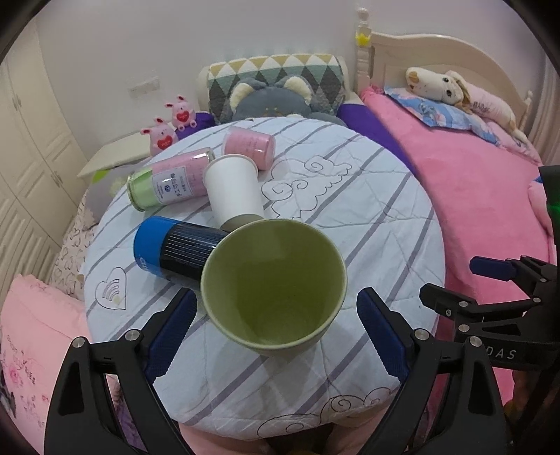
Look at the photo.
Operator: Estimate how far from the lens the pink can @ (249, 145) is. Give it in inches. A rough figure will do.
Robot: 11 in
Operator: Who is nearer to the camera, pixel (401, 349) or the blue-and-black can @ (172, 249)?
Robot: pixel (401, 349)
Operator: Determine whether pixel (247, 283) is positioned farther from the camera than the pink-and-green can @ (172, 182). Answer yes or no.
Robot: no
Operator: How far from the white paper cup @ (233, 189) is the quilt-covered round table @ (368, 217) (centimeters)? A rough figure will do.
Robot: 16 cm
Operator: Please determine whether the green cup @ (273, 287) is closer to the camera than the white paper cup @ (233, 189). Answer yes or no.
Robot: yes
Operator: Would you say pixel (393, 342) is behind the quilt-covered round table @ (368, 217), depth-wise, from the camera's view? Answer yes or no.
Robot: no
